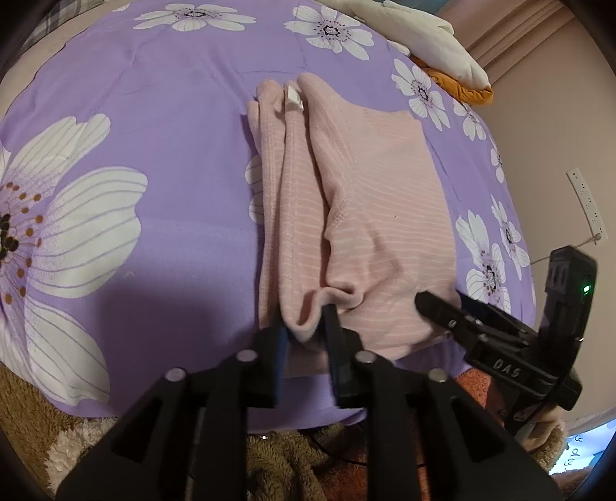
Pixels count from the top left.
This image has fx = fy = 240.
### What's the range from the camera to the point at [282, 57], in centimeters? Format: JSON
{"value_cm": 26.0}

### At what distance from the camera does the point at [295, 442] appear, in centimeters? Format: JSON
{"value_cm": 22.0}

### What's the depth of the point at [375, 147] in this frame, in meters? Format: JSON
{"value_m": 0.189}

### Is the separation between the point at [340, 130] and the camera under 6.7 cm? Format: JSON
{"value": false}

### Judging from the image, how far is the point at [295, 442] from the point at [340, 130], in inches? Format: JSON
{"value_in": 13.0}

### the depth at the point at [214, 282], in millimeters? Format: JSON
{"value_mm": 118}

